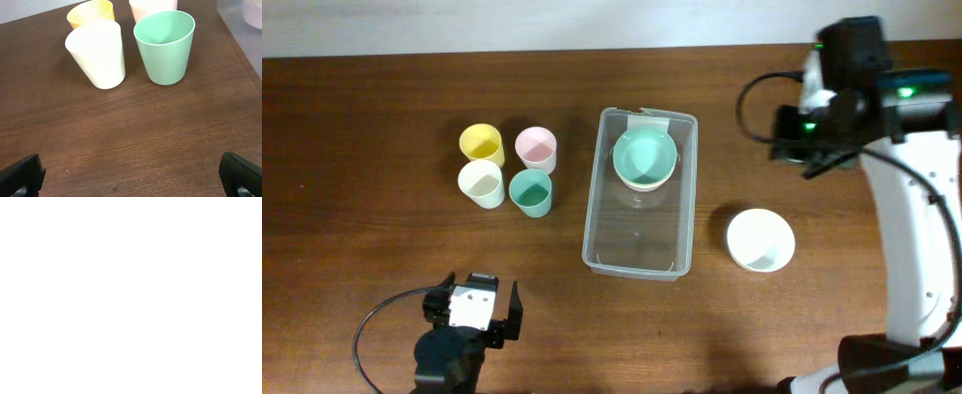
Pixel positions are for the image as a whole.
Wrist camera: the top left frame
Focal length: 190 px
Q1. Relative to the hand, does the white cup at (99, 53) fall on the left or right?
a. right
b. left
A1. b.

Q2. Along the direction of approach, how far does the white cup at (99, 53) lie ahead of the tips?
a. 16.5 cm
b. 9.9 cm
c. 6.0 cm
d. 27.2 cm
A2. a.

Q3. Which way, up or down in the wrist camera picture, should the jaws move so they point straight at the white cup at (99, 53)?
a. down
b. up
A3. b.

